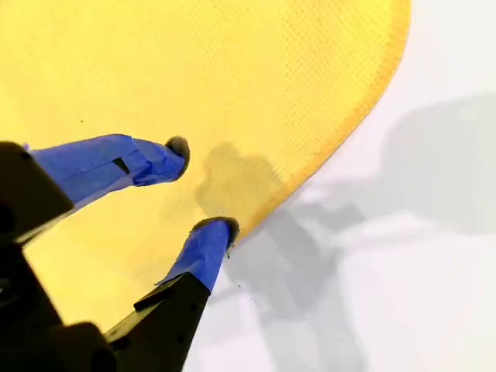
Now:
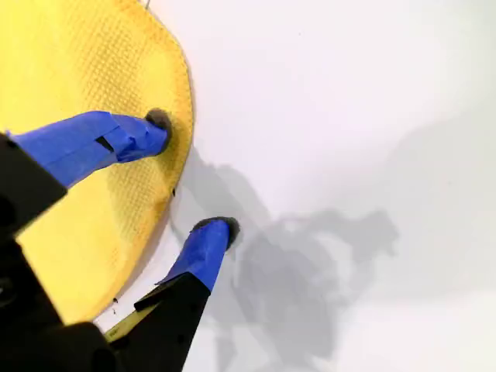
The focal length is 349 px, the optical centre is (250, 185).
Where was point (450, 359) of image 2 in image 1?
out of view
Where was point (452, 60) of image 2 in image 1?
out of view
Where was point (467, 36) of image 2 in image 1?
out of view
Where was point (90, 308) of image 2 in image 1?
hidden
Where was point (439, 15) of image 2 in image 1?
out of view
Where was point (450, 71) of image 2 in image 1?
out of view
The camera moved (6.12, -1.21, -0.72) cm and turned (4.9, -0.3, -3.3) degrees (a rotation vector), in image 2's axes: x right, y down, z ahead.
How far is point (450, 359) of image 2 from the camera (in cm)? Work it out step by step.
In image 1: out of view, so can't triangulate
Depth by eye ≈ 13.9 cm
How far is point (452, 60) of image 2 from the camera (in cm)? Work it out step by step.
In image 1: out of view, so can't triangulate
Depth by eye ≈ 11.9 cm
